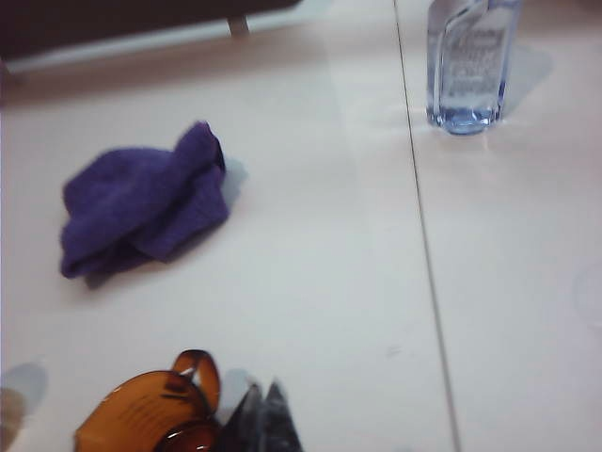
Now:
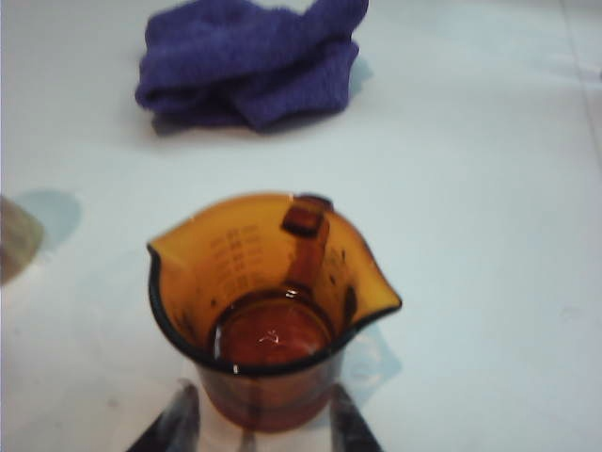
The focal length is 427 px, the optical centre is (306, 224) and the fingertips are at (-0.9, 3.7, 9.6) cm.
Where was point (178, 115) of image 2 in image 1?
[100, 268]
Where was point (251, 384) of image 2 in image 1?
out of view
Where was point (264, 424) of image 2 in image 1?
out of view
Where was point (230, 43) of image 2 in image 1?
[117, 209]
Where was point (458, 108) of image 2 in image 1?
[314, 188]
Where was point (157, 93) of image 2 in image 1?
[76, 264]
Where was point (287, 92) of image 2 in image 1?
[173, 229]
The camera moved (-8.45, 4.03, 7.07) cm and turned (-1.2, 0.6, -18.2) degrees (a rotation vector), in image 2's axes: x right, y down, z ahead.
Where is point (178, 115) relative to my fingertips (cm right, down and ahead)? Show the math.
Same point in image 1: (100, 268)
Lens distortion: small
Corrected for the turn = (100, 268) rotated by (1.2, -0.6, 18.2) degrees = (93, 192)
Disparity in x = 93 - 178 = -85 px
Pixels from centre = 93 - 306 = -213 px
Depth = (focal length × move right - pixels from centre × move ahead) / disparity = (427 × (-8.45) - (-213) × 7.07) / (-85) = (-3608.15 - (-1505.91)) / (-85) = -2102.24 / (-85) = 24.7 cm
Right of the camera = (x - centre x) × depth / focal length = (178 - 306) × 24.7 / 427 = -7.4 cm
Down from the camera = (y - centre y) × depth / focal length = (115 - 224) × 24.7 / 427 = -6.3 cm
Offset = (right, down, depth) - fingertips = (-7.4, -6.3, 24.7) - (-0.9, 3.7, 9.6) = (-6.5, -10.0, 15.1) cm
If I closed now, would that point be between the fingertips? no
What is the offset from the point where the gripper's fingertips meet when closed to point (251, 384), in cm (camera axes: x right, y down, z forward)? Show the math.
Same point in image 1: out of view, so can't triangulate
Depth by eye ≈ 10.8 cm
Right of the camera = (x - centre x) × depth / focal length = (251 - 306) × 10.8 / 427 = -1.4 cm
Down from the camera = (y - centre y) × depth / focal length = (384 - 224) × 10.8 / 427 = 4.0 cm
Offset = (right, down, depth) - fingertips = (-1.4, 4.0, 10.8) - (-0.9, 3.7, 9.6) = (-0.5, 0.3, 1.2) cm
If I closed now, would that point be between the fingertips? maybe
